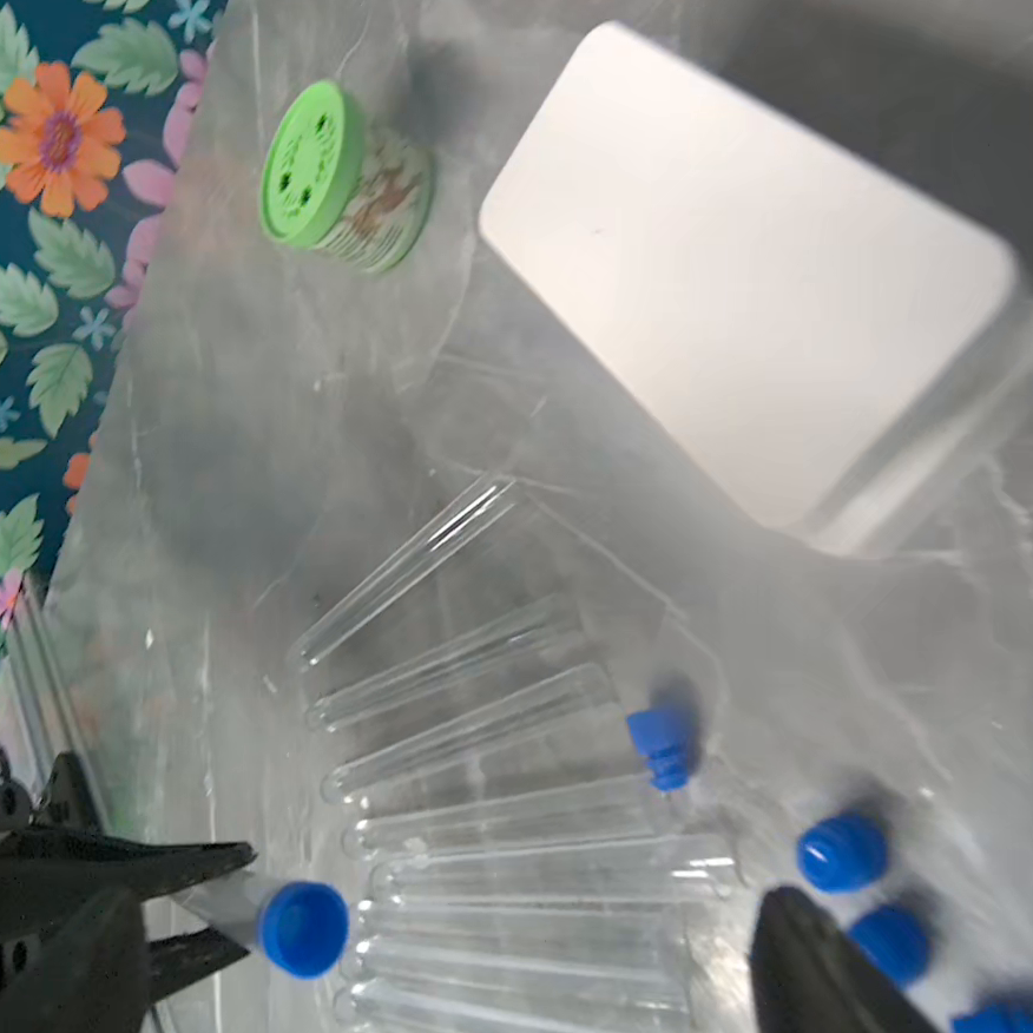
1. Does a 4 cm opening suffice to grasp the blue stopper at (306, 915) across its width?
Yes.
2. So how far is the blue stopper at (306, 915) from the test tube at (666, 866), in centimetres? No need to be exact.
11 cm.
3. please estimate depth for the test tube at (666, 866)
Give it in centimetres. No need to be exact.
23 cm.
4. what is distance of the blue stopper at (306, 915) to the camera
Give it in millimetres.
164 mm.
